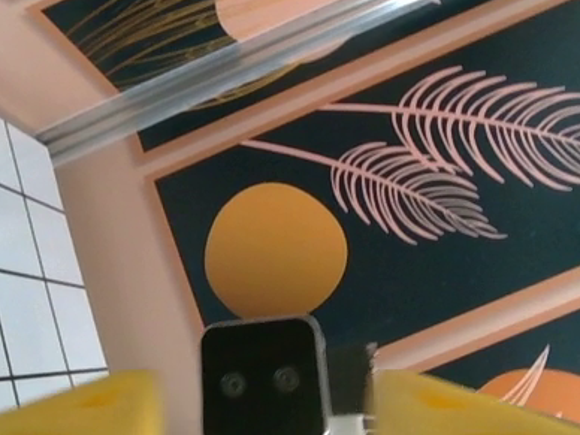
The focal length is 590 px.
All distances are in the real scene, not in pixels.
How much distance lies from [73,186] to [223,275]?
23.9cm

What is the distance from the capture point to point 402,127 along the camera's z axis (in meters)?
0.76

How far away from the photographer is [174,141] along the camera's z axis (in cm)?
79.6

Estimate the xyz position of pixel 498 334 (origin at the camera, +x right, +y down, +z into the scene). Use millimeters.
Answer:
(236, 132, 693)

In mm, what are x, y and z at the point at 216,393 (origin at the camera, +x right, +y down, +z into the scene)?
(-25, 59, 201)

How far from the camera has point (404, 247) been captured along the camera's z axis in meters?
0.73

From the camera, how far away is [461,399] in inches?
3.23

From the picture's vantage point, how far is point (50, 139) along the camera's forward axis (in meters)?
0.78

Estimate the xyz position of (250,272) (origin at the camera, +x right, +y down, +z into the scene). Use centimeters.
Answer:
(-5.0, 6.9, 74.7)

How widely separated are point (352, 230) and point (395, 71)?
0.722ft

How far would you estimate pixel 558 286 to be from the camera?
0.69 metres

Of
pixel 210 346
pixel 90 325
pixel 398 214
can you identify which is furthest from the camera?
pixel 398 214

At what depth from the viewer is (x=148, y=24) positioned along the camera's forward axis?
0.67m

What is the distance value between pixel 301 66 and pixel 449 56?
193 mm

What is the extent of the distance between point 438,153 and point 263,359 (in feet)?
1.94

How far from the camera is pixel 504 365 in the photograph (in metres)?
0.69

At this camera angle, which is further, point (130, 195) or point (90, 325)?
point (130, 195)

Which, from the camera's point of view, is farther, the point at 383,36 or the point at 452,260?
the point at 383,36

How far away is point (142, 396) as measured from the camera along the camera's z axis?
8.2 cm

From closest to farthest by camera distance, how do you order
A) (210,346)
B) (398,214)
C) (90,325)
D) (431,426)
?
(431,426), (210,346), (90,325), (398,214)

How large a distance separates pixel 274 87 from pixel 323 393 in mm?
641

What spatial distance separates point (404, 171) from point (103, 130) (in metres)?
0.40
